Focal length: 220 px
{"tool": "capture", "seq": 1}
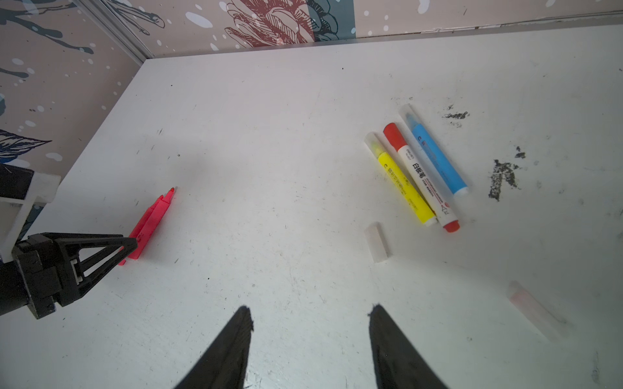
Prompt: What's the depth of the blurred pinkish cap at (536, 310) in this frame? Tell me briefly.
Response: Maybe 0.192 meters.

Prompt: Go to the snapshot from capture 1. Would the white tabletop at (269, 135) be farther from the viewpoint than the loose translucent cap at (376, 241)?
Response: Yes.

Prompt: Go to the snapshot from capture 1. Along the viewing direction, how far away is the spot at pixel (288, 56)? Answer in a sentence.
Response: It's about 0.433 meters away.

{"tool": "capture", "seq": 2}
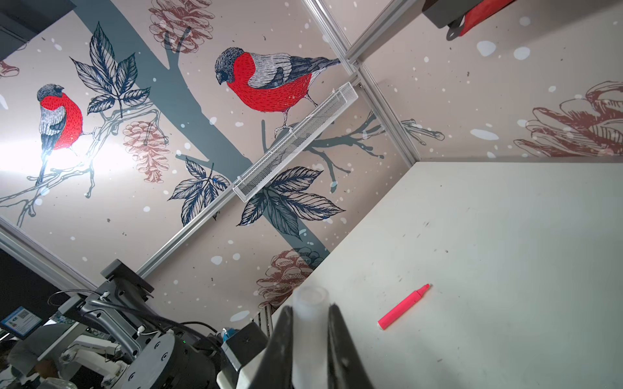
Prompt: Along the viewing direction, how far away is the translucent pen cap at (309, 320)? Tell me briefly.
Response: 0.086 meters.

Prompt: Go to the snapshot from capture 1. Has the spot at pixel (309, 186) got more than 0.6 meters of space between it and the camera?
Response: No.

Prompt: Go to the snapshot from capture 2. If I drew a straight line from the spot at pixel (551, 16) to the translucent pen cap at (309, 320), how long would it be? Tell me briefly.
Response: 0.555 meters or so.

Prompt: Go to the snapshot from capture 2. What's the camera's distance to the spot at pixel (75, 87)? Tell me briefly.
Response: Roughly 0.568 meters.

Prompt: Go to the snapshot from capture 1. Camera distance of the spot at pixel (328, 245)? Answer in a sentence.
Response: It's about 0.268 meters away.

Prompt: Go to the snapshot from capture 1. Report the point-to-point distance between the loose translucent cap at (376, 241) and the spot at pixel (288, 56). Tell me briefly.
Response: roughly 0.374 meters

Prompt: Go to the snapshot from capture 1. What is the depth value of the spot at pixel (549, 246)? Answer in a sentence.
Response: That's 0.206 meters.

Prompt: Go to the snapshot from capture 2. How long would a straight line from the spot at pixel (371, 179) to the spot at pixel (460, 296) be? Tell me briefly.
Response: Around 0.500 meters, point to point.

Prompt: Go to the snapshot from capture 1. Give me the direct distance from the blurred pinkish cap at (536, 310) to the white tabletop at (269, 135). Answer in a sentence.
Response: The distance is about 0.370 meters.

